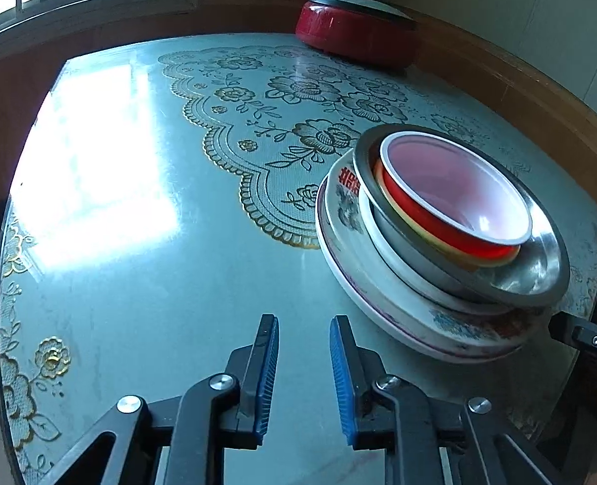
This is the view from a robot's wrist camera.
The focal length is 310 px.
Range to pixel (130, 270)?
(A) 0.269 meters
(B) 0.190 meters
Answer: B
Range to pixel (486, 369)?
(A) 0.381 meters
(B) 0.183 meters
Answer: B
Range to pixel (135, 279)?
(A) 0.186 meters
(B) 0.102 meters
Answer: A
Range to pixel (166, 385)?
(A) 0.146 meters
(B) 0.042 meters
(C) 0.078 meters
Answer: A
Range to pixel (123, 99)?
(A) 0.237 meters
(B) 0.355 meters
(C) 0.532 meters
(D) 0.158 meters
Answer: B
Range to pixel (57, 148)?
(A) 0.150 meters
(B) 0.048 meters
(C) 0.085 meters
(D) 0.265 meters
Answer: D
